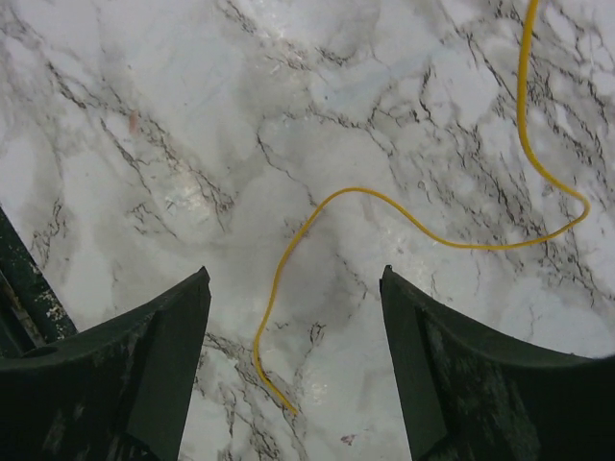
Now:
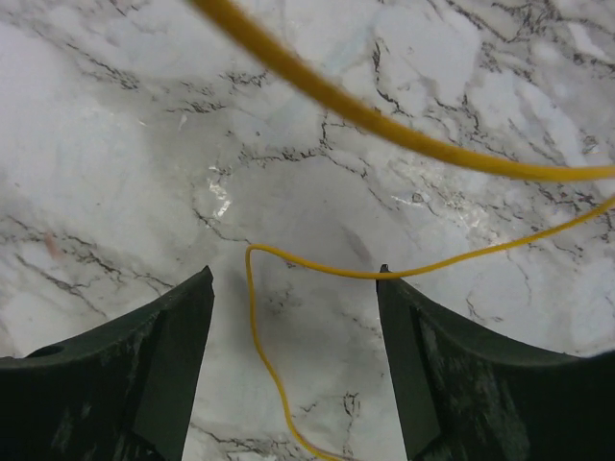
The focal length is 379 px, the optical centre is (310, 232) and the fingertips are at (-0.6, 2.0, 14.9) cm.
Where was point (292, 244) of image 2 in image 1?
[320, 186]
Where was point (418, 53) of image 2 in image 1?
[454, 85]
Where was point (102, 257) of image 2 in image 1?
[169, 145]
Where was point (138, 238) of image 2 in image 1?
[204, 141]
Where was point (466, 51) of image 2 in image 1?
[486, 96]
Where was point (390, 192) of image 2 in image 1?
[404, 174]
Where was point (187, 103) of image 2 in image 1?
[284, 57]
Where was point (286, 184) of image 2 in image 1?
[332, 141]
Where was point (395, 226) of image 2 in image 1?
[399, 200]
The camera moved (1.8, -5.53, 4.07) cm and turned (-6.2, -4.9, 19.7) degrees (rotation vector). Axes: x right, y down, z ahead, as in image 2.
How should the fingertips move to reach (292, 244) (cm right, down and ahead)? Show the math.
Match in image 1: (320, 186)
Lens distortion: small
Corrected for the turn = (320, 186) rotated by (6.2, 4.9, -19.7) degrees = (329, 138)
Shift in y = 138 − 244 = -106 px
Pixels from centre = 138 − 232 = -94 px
Depth = (focal length × move down − pixels from centre × move ahead) / shift = (379 × (-5.53) − (-94) × 4.07) / (-106) = (-2095.87 − (-382.58)) / (-106) = -1713.29 / (-106) = 16.2 cm
Right of the camera = (x − centre x) × depth / focal length = (292 − 310) × 16.2 / 379 = -0.8 cm
Down from the camera = (y − centre y) × depth / focal length = (244 − 232) × 16.2 / 379 = 0.5 cm
From the fingertips = (right, down, depth) − fingertips = (-0.8, 0.5, 16.2) − (-0.6, 2.0, 14.9) = (-0.2, -1.5, 1.3) cm
Is that point where the fingertips would close? no
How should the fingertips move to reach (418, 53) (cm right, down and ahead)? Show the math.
Match in image 1: (454, 85)
Lens distortion: small
Corrected for the turn = (454, 85) rotated by (6.2, 4.9, -19.7) degrees = (430, -20)
Shift in y = -20 − 53 = -73 px
Pixels from centre = -20 − 232 = -252 px
Depth = (focal length × move down − pixels from centre × move ahead) / shift = (379 × (-5.53) − (-252) × 4.07) / (-73) = (-2095.87 − (-1025.64)) / (-73) = -1070.23 / (-73) = 14.7 cm
Right of the camera = (x − centre x) × depth / focal length = (418 − 310) × 14.7 / 379 = 4.2 cm
Down from the camera = (y − centre y) × depth / focal length = (53 − 232) × 14.7 / 379 = -6.9 cm
From the fingertips = (right, down, depth) − fingertips = (4.2, -6.9, 14.7) − (-0.6, 2.0, 14.9) = (4.8, -8.9, -0.2) cm
Is that point where the fingertips would close? no
